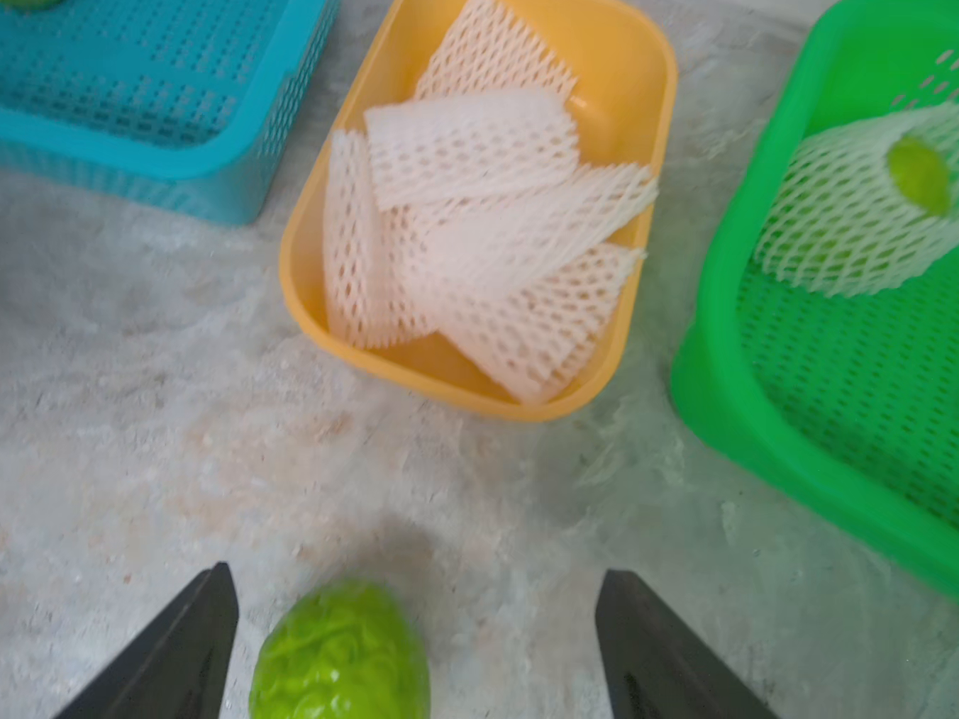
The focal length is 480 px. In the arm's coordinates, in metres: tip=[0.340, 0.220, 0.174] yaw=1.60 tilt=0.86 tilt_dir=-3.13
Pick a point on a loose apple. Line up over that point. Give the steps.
Loose apple: pixel (340, 649)
Going straight down, the gripper lands at: (410, 557)
Gap right in the picture ≈ -0.027 m
Gap up in the picture ≈ -0.028 m
Picture right, in the arm's axes = (cos(yaw), sin(yaw)) = (cos(1.60), sin(1.60)) = (-0.029, 1.000)
Picture up, in the arm's axes = (-sin(yaw), cos(yaw)) = (-1.000, -0.029)
Move = gap right · picture right + gap up · picture up = -0.027 · (-0.029, 1.000) + (-0.028) · (-1.000, -0.029) = (0.029, -0.026) m
Goal = tip + move = (0.340, 0.220) + (0.029, -0.026) = (0.369, 0.194) m
Length of the move = √(0.029² + (-0.026)²) = 0.039 m
Lined up before moving (within 0.02 m)? 0.039 ≥ 0.02, so no
